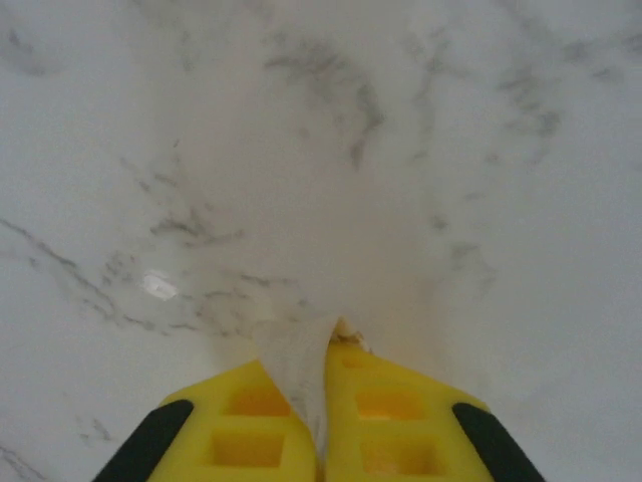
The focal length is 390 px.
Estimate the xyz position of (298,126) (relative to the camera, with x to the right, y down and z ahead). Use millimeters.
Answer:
(-4, -22, 75)

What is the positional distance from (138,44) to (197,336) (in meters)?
0.06

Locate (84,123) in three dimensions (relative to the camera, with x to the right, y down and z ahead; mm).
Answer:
(-47, -23, 77)

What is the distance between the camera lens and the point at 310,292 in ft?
0.28

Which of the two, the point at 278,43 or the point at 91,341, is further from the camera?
the point at 91,341

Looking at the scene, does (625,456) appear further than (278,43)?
Yes

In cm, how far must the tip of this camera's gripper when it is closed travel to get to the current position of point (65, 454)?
7.4

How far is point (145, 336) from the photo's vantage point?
3.58 inches

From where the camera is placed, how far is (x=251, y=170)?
78 mm

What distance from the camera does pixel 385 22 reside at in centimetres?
6.9

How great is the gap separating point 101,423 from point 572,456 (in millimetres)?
117

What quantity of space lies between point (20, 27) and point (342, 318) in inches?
3.31

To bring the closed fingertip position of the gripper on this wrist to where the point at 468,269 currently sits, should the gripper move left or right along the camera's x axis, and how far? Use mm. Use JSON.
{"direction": "right", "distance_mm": 30}

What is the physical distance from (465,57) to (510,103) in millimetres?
12

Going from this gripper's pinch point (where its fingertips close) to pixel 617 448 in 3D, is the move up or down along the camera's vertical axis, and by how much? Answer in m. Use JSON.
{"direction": "down", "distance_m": 0.020}

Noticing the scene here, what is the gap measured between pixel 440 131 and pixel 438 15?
20 mm

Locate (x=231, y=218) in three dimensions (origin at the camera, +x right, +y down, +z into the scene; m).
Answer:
(-0.018, -0.004, 0.081)

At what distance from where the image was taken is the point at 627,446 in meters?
0.09

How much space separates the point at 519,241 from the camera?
0.08 metres

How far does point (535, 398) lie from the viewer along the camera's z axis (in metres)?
0.09

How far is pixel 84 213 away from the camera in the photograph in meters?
0.08

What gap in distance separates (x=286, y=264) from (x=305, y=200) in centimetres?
1.5

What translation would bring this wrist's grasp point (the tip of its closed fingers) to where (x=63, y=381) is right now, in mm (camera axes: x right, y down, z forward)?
(-64, 5, 1)

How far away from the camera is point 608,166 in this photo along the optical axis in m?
0.07
